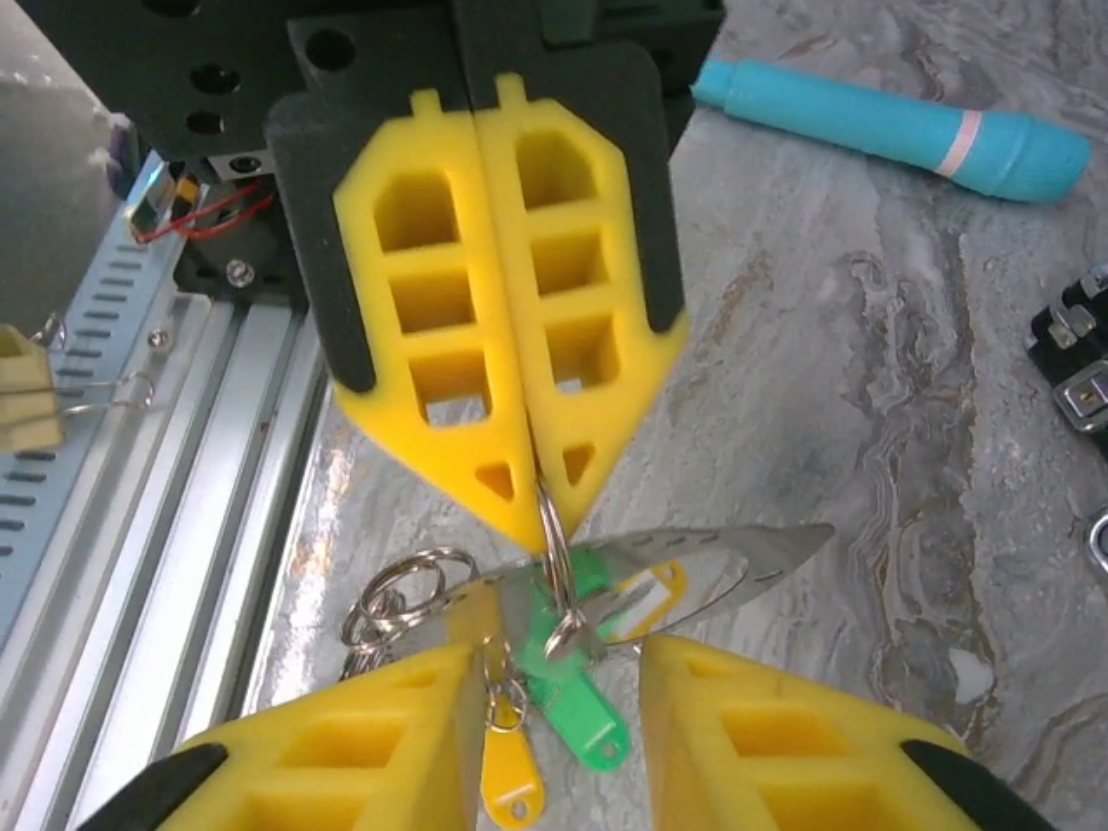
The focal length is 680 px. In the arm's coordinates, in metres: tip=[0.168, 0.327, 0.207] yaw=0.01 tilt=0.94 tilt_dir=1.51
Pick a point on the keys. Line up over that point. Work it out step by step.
Keys: pixel (587, 714)
Going straight down, the gripper lands at: (519, 741)
Error right in the picture ≈ 0.025 m
Error up in the picture ≈ 0.009 m
Picture right, in the arm's axes = (cos(yaw), sin(yaw)) = (cos(0.01), sin(0.01)) = (1.000, 0.010)
Picture up, in the arm's axes = (-sin(yaw), cos(yaw)) = (-0.010, 1.000)
Move = error right × picture right + error up × picture up = 0.025 × (1.000, 0.010) + 0.009 × (-0.010, 1.000) = (0.025, 0.009) m
Goal = tip + move = (0.168, 0.327) + (0.025, 0.009) = (0.193, 0.336) m
Distance to move = √(0.025² + 0.009²) = 0.027 m
Lined up before the move (within 0.02 m)? 0.027 ≥ 0.02, so no
